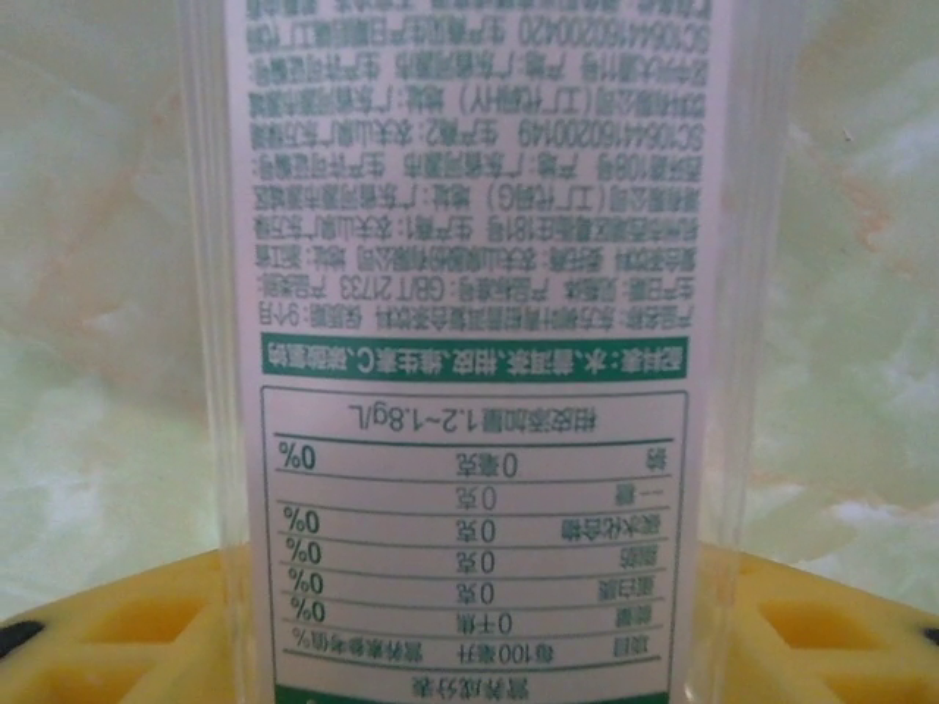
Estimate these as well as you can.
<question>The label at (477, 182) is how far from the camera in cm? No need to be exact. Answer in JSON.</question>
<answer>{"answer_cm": 5}</answer>
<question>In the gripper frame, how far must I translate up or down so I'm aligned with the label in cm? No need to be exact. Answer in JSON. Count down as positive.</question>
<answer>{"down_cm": -6}</answer>
